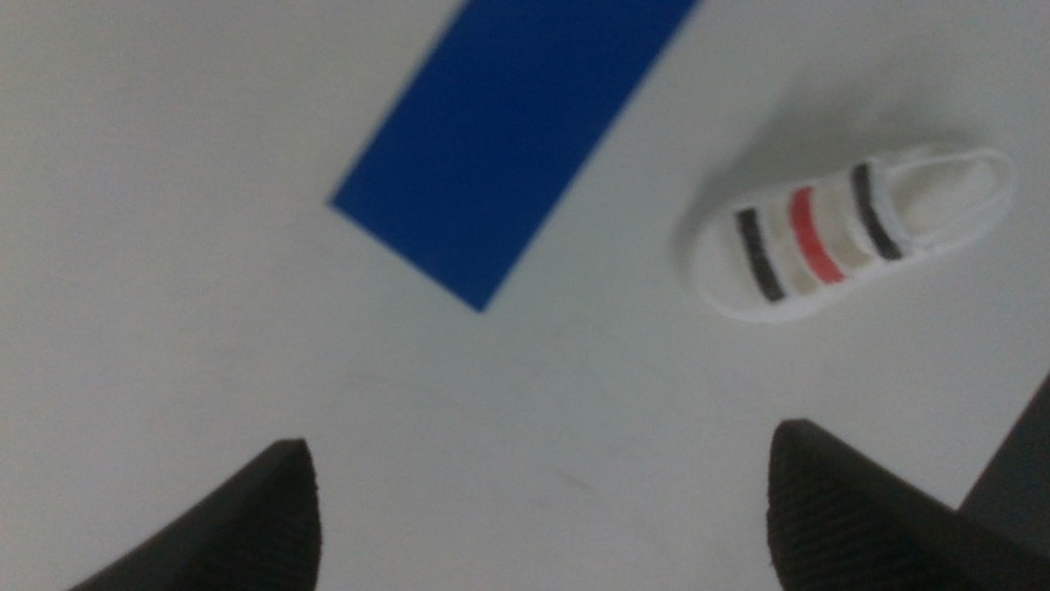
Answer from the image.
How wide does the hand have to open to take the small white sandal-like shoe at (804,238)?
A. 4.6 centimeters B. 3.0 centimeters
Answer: A
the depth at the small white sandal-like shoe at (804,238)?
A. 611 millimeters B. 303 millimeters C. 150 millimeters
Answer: B
